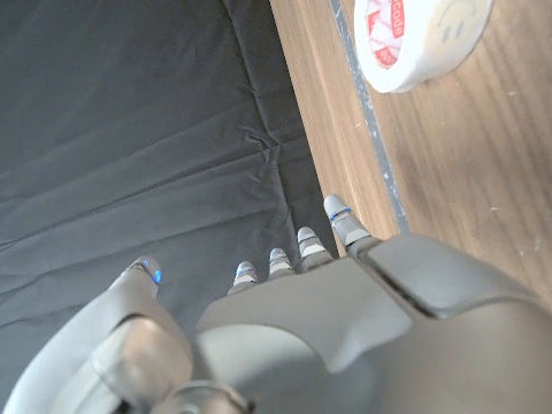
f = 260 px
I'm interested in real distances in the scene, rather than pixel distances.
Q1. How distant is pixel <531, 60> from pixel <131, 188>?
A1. 0.562m

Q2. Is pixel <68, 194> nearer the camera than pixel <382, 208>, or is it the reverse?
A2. pixel <382, 208>

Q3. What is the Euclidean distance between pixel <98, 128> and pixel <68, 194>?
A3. 0.152m

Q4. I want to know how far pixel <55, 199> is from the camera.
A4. 0.504m

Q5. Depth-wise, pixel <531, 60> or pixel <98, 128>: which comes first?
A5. pixel <531, 60>

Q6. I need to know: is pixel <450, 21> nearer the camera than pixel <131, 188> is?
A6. yes

